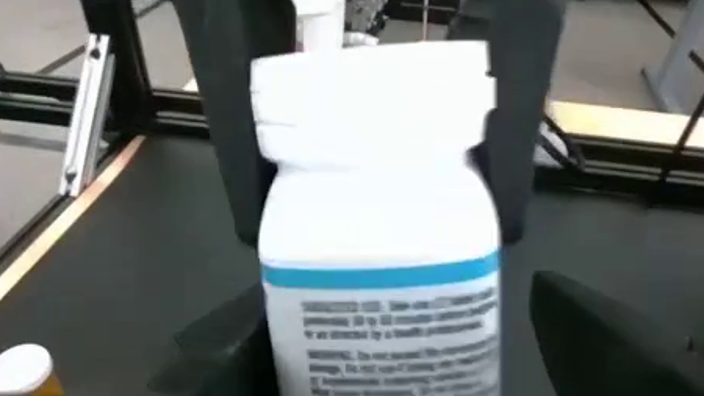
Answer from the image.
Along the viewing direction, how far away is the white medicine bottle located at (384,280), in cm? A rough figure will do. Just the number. 7
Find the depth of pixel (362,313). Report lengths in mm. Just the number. 74
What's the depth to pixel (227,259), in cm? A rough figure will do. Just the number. 39
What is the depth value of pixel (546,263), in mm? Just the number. 399
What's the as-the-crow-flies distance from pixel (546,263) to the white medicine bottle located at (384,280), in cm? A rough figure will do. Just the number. 36
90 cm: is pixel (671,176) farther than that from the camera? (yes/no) no
